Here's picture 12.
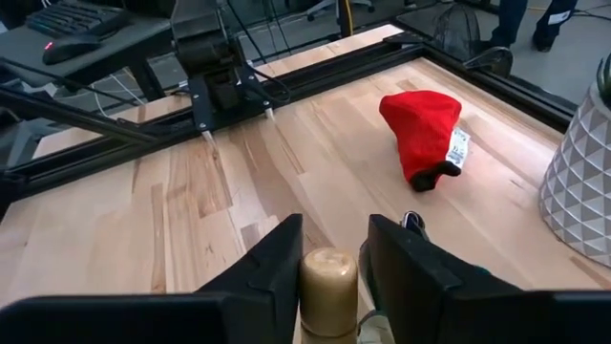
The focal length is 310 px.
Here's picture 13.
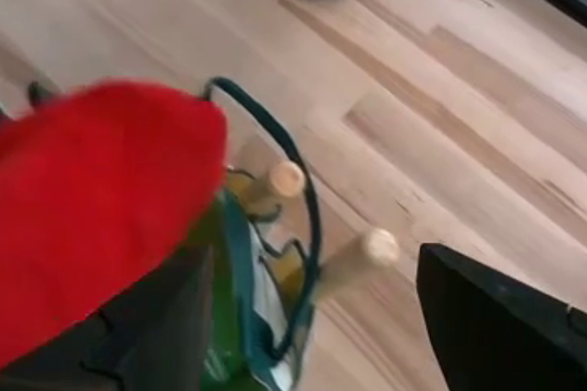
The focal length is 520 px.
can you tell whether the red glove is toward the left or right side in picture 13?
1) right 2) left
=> 2) left
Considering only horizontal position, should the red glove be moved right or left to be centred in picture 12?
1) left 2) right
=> 1) left
